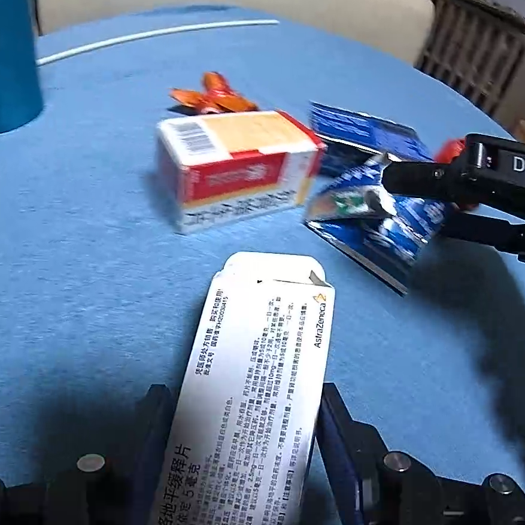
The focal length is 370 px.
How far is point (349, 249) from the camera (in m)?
0.200
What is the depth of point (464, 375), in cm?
16.7
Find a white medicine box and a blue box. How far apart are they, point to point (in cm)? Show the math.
White medicine box: at (257, 402), depth ≈ 10.6 cm
Blue box: at (366, 127), depth ≈ 22.2 cm
Difference across the image ≈ 16.9 cm
Depth difference = 22.2 − 10.6 = 11.6 cm
Total distance = √(difference across the image² + depth difference²) = √(16.9² + 11.6²) = 20.5 cm
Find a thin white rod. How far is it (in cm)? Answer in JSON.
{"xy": [150, 34], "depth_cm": 39.3}
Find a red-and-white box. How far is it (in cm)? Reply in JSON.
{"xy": [239, 169], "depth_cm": 17.1}
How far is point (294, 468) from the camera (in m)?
0.095
